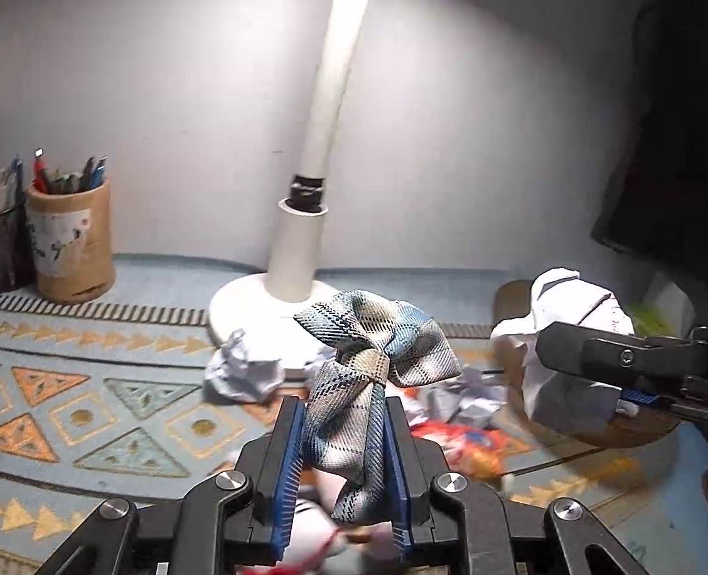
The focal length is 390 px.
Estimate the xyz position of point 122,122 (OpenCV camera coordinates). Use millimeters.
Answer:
(-248, -184, 336)

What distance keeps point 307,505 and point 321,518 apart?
0.046 ft

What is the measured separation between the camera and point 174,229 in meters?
0.417

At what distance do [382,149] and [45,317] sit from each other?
414mm

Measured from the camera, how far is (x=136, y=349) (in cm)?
31.0

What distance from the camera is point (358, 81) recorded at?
0.377 meters

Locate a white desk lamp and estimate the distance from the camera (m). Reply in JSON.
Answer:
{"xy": [294, 254], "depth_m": 0.379}

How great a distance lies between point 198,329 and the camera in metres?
0.356

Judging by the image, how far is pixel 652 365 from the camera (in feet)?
0.315

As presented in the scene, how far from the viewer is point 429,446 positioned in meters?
0.095

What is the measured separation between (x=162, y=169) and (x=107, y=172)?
0.068m

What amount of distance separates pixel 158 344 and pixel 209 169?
19.8cm

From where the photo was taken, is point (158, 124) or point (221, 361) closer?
point (221, 361)

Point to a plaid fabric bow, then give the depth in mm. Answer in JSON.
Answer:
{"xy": [375, 367], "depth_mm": 120}

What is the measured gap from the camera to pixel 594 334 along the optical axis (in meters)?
0.119

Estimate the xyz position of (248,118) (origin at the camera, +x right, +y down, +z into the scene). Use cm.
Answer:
(-11.0, -18.2, 37.4)

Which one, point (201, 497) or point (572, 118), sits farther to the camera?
point (572, 118)

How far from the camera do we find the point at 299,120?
0.387 metres

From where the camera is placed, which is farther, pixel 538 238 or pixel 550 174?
pixel 538 238
